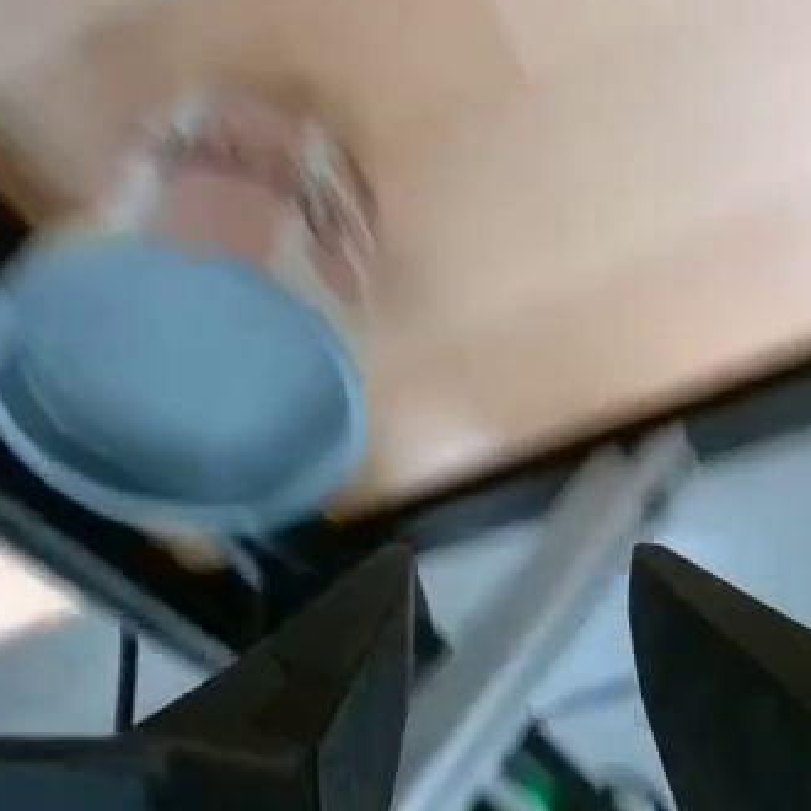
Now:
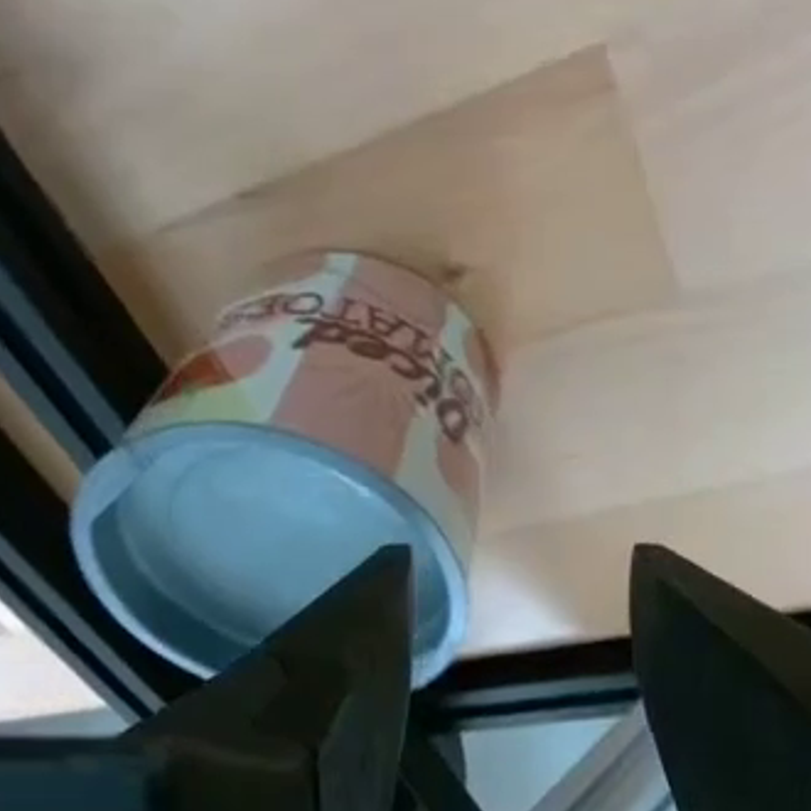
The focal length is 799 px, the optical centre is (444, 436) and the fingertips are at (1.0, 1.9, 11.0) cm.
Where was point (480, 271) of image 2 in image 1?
[331, 84]
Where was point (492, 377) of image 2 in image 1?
[362, 191]
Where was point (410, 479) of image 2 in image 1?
[282, 277]
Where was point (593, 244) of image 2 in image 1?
[432, 39]
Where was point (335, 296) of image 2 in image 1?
[187, 122]
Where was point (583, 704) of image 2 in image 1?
[515, 519]
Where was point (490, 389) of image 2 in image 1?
[361, 202]
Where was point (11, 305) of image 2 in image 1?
out of view
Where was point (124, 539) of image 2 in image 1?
[35, 397]
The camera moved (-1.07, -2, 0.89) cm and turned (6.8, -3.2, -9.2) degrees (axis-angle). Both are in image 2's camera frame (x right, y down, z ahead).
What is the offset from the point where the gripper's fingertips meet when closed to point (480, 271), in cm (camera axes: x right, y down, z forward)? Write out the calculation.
Same point in image 1: (331, 84)
Lens distortion: small
With the camera's turn undone = (331, 84) rotated by (-6.8, 3.2, 9.2) degrees = (427, 184)
Parallax in y = 184 - 271 = -87 px
Pixels from centre = 184 - 436 = -252 px
Depth = (focal length × move down - pixels from centre × move ahead) / parallax = (799 × (-2) - (-252) × 0.89) / (-87) = (-1598 - (-224.28)) / (-87) = -1373.72 / (-87) = 15.8 cm
Right of the camera = (x - centre x) × depth / focal length = (480 - 444) × 15.8 / 799 = 0.7 cm
Down from the camera = (y - centre y) × depth / focal length = (271 - 436) × 15.8 / 799 = -3.3 cm
From the fingertips = (right, down, depth) - fingertips = (0.7, -3.3, 15.8) - (1.0, 1.9, 11.0) = (-0.3, -5.2, 4.8) cm
Would closing now pinch that exact spot? no
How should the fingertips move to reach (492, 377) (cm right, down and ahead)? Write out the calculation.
Same point in image 1: (362, 191)
Lens distortion: small
With the camera's turn undone = (362, 191) rotated by (-6.8, 3.2, 9.2) degrees = (440, 286)
Parallax in y = 286 - 377 = -91 px
Pixels from centre = 286 - 436 = -150 px
Depth = (focal length × move down - pixels from centre × move ahead) / parallax = (799 × (-2) - (-150) × 0.89) / (-91) = (-1598 - (-133.5)) / (-91) = -1464.5 / (-91) = 16.1 cm
Right of the camera = (x - centre x) × depth / focal length = (492 - 444) × 16.1 / 799 = 1.0 cm
Down from the camera = (y - centre y) × depth / focal length = (377 - 436) × 16.1 / 799 = -1.2 cm
From the fingertips = (right, down, depth) - fingertips = (1.0, -1.2, 16.1) - (1.0, 1.9, 11.0) = (0.0, -3.1, 5.1) cm
Would closing now pinch that exact spot? no
